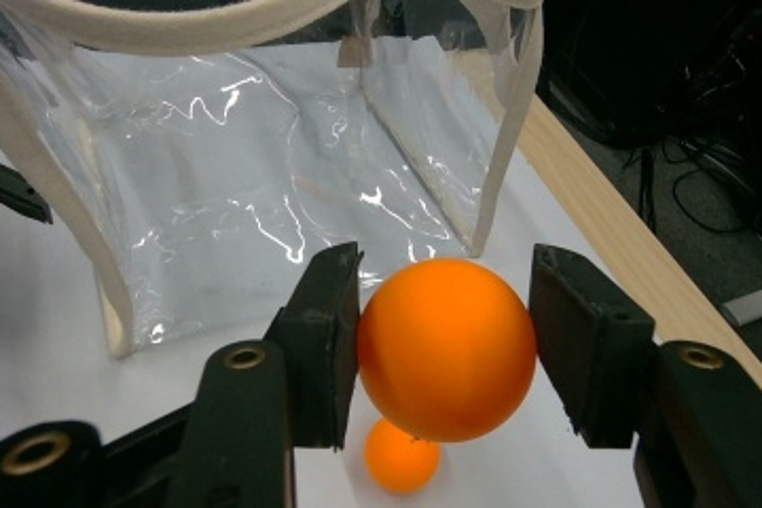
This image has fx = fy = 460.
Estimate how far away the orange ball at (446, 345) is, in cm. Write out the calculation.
True size ≈ 3.5 cm
Opposite edges: (446, 259), (446, 441)
Apparent size = 441 − 259 = 182 px
Distance = focal length × true size ÷ apparent size = 460 × 3.5 ÷ 182 = 8.8 cm
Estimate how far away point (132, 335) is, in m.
0.243
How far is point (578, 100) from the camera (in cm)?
156.9
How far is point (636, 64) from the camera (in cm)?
136.7
